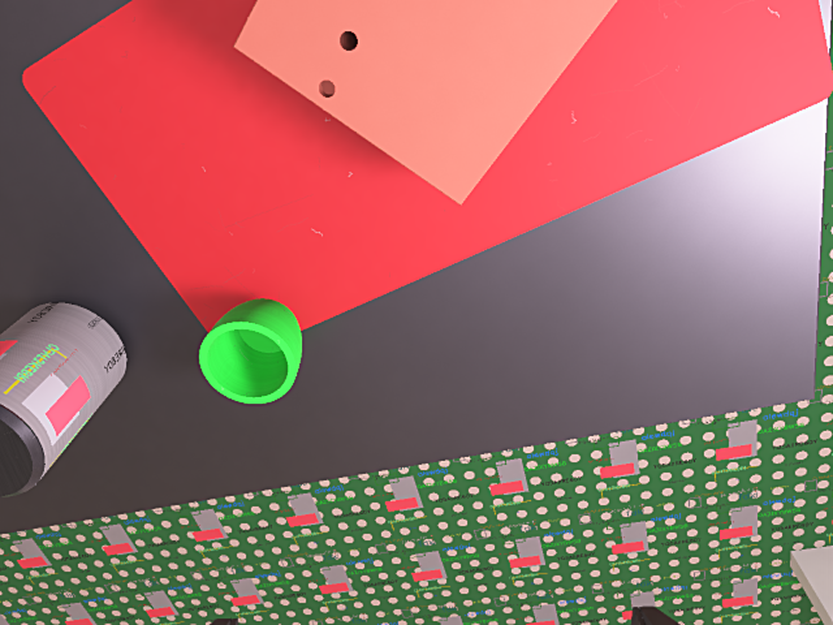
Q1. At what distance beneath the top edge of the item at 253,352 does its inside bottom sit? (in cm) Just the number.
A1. 4.3

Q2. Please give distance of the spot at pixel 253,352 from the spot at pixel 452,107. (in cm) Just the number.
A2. 22.0

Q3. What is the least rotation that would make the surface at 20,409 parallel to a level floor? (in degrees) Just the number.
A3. 89

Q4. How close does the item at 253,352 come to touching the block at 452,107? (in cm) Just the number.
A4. 12.9

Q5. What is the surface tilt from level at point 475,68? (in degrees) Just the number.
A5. 0

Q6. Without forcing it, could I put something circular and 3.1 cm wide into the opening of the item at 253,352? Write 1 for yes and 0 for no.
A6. 1

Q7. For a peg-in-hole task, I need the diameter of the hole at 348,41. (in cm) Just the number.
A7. 0.8

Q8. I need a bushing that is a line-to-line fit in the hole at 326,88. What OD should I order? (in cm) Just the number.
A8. 0.8

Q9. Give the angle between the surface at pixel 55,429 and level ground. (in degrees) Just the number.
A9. 90

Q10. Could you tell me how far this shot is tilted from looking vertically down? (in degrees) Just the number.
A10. 28

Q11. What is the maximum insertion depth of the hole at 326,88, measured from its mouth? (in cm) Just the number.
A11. 0.8

